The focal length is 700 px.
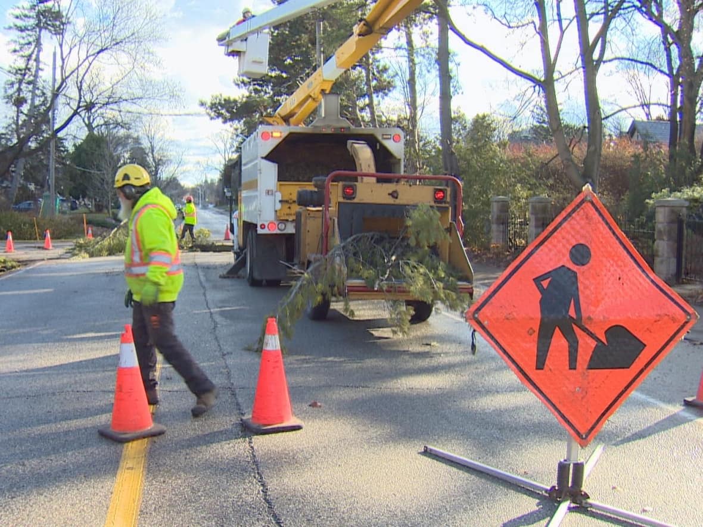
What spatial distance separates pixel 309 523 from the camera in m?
3.64

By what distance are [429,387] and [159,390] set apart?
7.79ft

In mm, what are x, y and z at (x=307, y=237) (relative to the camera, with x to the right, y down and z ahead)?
(-581, -348, 9234)

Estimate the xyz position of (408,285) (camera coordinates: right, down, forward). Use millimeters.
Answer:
(614, 238, 7504)

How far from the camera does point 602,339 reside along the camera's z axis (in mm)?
3861

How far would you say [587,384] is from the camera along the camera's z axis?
12.8ft

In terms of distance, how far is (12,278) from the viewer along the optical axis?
15.0 m

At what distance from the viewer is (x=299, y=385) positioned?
20.6 ft

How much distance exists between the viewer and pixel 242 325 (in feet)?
30.1

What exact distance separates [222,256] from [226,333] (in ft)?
39.9

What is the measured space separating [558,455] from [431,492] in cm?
112

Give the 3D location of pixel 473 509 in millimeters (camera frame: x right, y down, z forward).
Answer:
(670, 1353, 3824)

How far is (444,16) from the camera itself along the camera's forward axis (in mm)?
16984

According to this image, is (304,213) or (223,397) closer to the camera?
(223,397)

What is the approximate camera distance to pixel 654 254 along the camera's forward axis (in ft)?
42.2

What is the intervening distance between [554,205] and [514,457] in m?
13.5

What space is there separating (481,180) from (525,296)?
1602cm

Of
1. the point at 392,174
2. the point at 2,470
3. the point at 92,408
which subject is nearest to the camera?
the point at 2,470

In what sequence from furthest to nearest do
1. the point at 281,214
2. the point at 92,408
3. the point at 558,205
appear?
the point at 558,205, the point at 281,214, the point at 92,408

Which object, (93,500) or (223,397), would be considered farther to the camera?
(223,397)

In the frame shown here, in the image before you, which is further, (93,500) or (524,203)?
(524,203)

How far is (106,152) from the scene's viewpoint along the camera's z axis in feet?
174

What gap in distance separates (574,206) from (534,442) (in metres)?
1.88
